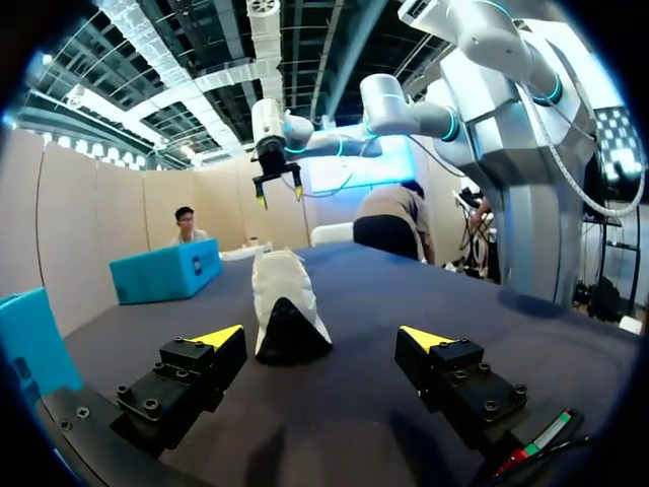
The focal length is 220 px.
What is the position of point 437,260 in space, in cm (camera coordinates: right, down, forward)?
(154.7, 15.9, 260.4)

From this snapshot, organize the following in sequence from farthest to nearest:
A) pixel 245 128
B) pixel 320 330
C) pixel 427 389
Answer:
pixel 245 128
pixel 320 330
pixel 427 389

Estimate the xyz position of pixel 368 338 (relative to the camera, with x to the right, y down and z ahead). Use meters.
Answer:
(0.057, 0.113, 0.249)

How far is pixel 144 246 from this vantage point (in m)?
1.850

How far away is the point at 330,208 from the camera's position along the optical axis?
233.4 centimetres

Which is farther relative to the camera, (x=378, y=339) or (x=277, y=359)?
(x=378, y=339)

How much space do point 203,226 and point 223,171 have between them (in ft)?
2.544

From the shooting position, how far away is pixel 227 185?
97.40 inches

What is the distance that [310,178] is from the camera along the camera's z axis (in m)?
2.121

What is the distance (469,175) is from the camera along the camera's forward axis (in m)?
0.577

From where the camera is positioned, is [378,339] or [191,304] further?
[191,304]

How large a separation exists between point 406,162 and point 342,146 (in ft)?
4.542

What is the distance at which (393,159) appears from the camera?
1.901m

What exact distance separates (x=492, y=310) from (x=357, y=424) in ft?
0.813

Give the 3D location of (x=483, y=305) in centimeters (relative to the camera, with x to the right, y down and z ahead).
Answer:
(24.4, 8.7, 25.1)

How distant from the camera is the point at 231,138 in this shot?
4388mm

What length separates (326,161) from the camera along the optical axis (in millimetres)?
2050

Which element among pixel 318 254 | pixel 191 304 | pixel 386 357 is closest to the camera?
pixel 386 357

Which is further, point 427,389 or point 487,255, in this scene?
point 487,255

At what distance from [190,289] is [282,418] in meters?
0.488

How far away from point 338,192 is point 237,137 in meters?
4.064

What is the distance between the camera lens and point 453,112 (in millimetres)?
483

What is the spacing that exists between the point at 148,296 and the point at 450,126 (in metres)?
1.039
